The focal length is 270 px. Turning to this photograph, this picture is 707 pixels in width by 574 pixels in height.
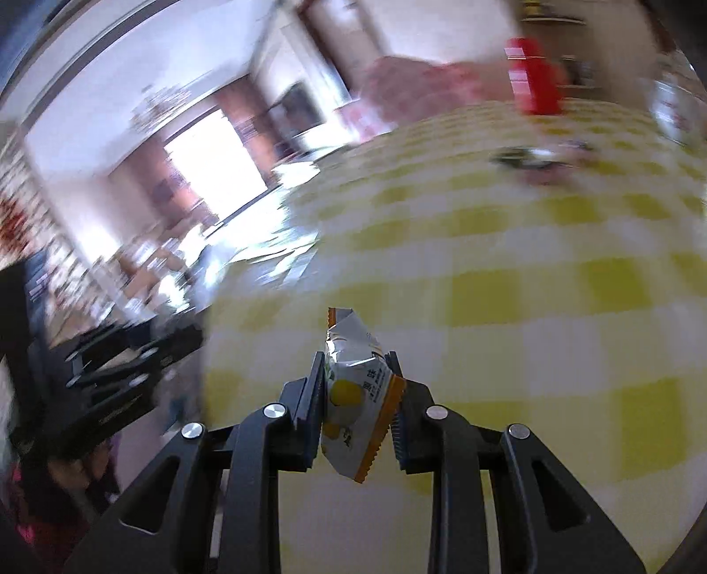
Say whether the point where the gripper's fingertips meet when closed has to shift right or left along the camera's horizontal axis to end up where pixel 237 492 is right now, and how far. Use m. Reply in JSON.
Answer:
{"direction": "left", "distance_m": 0.027}

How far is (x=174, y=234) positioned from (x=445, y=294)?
4924 mm

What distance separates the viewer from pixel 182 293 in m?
2.435

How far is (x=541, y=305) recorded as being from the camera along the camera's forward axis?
6.09 inches

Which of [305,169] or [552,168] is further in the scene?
[305,169]

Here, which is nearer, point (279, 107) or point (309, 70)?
point (309, 70)

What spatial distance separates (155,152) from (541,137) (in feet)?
17.630

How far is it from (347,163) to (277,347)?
605mm

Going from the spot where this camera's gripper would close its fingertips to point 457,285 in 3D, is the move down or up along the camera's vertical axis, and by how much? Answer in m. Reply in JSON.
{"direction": "up", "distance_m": 0.042}

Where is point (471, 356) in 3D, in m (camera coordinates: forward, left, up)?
(0.155, -0.072, -0.039)

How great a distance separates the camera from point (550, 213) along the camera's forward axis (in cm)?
21.4

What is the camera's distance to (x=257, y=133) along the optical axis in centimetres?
409.3

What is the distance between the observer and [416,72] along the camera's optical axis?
3.313ft

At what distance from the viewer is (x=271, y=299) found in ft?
0.999

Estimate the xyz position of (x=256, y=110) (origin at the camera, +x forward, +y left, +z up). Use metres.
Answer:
(3.901, 1.785, 3.326)

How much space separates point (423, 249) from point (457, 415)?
201 millimetres

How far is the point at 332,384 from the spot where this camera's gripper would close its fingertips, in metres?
0.042

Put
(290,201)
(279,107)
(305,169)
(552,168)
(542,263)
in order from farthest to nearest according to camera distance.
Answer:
1. (279,107)
2. (305,169)
3. (290,201)
4. (552,168)
5. (542,263)

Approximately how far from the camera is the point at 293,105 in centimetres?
311.0

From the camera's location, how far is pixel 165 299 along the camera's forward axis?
1976 millimetres

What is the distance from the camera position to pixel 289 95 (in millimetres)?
2971

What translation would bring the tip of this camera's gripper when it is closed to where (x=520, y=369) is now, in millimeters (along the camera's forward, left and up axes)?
(3, -95, -8)

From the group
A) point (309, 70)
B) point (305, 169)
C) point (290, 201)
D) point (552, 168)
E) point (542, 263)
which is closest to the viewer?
point (542, 263)

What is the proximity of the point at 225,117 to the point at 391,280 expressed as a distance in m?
5.233

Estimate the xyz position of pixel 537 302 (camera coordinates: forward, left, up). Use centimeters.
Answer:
(15.7, -12.7, -0.7)

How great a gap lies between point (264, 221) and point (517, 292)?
0.543 metres
